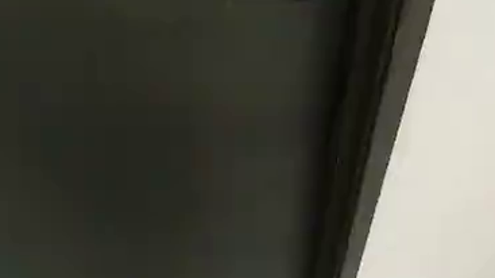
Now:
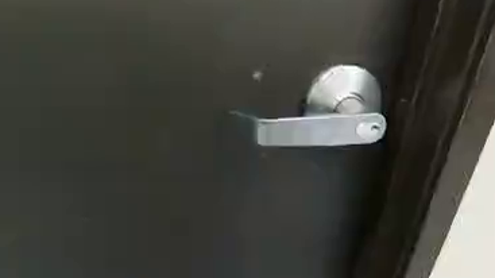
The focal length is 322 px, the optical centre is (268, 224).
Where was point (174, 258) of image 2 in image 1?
[153, 126]
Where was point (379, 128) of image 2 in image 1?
out of view
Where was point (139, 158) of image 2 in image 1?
[102, 6]
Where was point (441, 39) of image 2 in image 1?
out of view
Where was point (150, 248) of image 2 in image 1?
[127, 115]
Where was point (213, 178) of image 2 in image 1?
[181, 31]
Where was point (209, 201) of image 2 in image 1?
[180, 59]
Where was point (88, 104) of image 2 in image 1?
out of view
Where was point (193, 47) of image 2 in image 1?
out of view
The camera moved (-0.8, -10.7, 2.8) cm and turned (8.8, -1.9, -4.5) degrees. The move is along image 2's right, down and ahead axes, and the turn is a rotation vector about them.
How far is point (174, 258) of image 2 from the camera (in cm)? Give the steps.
In image 1: (153, 126)
Lens distortion: small
With the camera's turn undone = (153, 126) rotated by (-8.8, 1.9, 4.5) degrees = (174, 171)
Parallax in y = 171 − 258 = -87 px
Pixels from centre = 171 − 224 = -53 px
Depth = (focal length × move down − pixels from centre × move ahead) / parallax = (322 × (-10.7) − (-53) × 2.8) / (-87) = (-3445.4 − (-148.4)) / (-87) = -3297 / (-87) = 37.9 cm
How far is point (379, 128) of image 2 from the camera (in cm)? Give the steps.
In image 1: out of view, so can't triangulate
Estimated depth ≈ 28.6 cm
